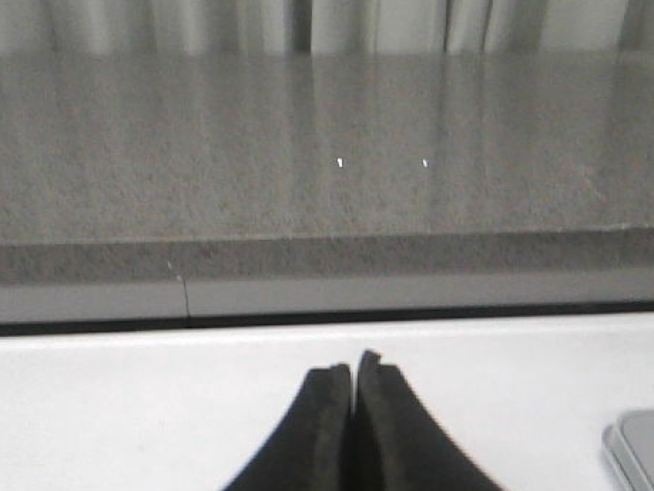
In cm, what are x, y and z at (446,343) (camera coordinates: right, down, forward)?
(10.2, 8.3, 59.1)

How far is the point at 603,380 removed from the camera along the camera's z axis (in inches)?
21.55

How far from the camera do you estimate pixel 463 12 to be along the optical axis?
1.095 meters

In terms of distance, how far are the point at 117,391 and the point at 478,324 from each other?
0.305m

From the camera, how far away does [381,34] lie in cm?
111.9

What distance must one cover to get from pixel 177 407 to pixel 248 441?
6.6cm

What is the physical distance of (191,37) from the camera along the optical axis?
1.110 metres

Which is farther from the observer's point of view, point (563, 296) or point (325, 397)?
point (563, 296)

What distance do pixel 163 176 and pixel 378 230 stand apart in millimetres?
230

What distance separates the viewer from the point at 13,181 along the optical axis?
665mm

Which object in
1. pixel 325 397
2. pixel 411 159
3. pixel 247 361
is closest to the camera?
pixel 325 397

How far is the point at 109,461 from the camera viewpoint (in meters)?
0.484

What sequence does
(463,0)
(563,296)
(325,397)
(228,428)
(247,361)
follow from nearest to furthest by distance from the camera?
1. (325,397)
2. (228,428)
3. (247,361)
4. (563,296)
5. (463,0)

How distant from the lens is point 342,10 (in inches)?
43.58

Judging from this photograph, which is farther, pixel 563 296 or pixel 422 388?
pixel 563 296

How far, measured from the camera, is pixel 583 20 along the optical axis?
1.134 metres

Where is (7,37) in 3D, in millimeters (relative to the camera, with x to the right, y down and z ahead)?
(-493, -321, 1111)

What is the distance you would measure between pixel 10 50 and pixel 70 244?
0.696 m

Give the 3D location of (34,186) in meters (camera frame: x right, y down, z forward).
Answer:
(-0.267, -0.054, 0.655)

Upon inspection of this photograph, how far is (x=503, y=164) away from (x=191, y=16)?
24.29 inches

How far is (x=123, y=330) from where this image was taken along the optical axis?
2.003 ft

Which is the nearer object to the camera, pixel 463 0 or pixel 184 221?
pixel 184 221

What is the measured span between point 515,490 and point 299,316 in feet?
0.773
